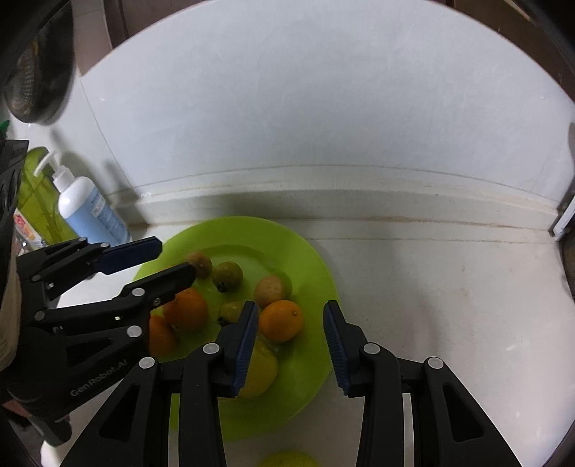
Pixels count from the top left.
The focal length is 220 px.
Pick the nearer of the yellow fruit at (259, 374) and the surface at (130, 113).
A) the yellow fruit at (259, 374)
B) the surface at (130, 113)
A) the yellow fruit at (259, 374)
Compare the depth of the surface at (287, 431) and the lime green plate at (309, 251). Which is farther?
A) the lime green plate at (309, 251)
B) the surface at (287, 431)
A) the lime green plate at (309, 251)
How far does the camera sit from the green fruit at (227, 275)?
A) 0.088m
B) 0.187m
B) 0.187m
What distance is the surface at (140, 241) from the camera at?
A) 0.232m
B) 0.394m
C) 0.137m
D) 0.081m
C) 0.137m
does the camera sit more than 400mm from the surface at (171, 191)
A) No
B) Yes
A) No
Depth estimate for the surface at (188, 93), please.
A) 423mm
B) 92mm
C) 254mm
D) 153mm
D) 153mm
